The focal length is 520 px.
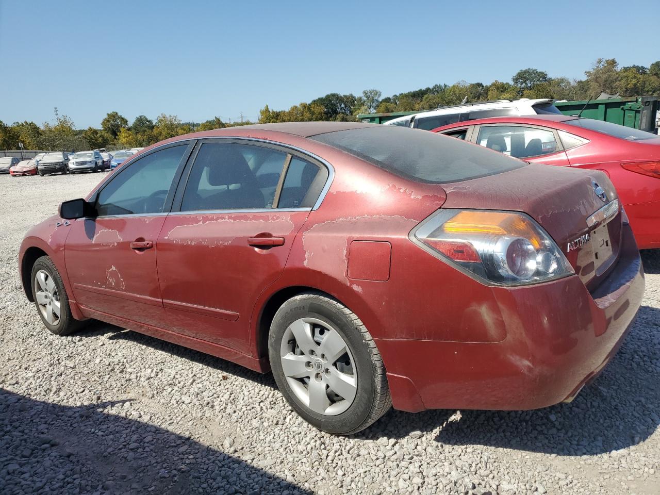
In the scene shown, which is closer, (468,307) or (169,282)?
(468,307)

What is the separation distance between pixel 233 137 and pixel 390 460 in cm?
207

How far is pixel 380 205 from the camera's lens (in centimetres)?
240

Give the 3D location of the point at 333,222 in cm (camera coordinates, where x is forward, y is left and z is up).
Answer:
(251, -2, 12)

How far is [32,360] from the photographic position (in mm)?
4031

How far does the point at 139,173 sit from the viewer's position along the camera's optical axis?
3.83 metres

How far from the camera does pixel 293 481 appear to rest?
241 centimetres

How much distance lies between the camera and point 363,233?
2371 mm

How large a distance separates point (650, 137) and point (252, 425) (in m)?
4.54

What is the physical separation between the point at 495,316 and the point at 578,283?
1.38ft

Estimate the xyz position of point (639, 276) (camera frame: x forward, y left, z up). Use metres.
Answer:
(2.77, -1.66, -0.16)

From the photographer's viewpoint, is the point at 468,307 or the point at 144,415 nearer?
the point at 468,307

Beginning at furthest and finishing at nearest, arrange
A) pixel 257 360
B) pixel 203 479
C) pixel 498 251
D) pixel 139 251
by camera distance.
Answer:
pixel 139 251
pixel 257 360
pixel 203 479
pixel 498 251

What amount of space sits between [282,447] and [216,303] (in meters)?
0.90

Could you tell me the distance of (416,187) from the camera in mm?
2396

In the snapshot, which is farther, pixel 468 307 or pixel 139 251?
pixel 139 251

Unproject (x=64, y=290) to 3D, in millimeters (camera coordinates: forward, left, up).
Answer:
(4258, 2184, -350)

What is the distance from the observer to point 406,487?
2320 mm

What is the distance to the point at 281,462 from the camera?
256 cm

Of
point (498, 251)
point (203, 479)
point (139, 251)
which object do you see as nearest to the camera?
point (498, 251)

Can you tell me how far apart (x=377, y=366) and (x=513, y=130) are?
4.16m

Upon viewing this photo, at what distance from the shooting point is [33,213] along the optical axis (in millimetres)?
14000

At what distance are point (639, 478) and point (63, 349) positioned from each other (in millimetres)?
4031
